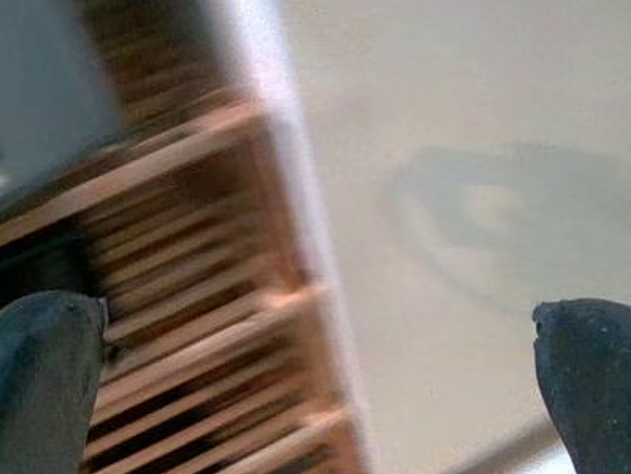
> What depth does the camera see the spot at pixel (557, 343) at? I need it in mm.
95
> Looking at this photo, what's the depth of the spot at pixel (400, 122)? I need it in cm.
43.9
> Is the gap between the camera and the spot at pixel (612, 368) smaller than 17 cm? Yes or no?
yes
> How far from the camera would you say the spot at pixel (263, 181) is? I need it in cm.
47.6
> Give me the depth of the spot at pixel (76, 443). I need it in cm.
8.7
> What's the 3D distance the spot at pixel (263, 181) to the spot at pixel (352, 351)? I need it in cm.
19.6
